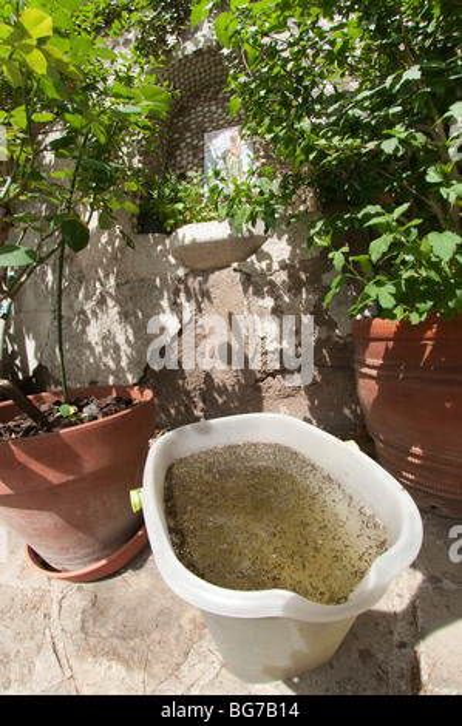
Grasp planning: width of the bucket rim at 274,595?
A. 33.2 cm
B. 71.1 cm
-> A
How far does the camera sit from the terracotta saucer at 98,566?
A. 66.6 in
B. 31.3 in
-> B
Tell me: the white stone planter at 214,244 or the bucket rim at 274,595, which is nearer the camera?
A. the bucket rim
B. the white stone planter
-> A
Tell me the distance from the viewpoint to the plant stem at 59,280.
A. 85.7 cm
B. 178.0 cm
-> A
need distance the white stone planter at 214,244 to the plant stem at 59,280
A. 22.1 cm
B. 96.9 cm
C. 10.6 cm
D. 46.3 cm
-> D
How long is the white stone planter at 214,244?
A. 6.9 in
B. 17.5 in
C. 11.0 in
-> C
